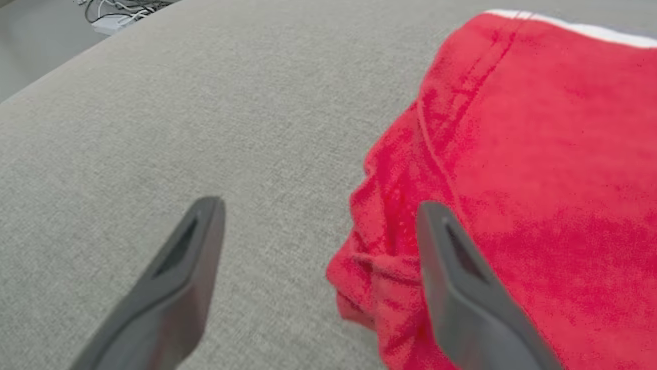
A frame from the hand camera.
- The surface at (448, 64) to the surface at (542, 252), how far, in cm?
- About 7.7 centimeters.
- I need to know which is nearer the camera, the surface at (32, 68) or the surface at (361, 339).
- The surface at (361, 339) is nearer.
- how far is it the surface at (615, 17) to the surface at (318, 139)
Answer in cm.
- Best guess: 20.6 centimeters.
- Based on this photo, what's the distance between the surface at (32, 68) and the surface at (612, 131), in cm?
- I get 219.7 centimeters.
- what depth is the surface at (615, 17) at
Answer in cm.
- That's 30.2 centimeters.
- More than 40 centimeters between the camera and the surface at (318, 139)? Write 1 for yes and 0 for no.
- 0
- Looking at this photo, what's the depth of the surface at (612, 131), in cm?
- Estimated at 14.2 centimeters.
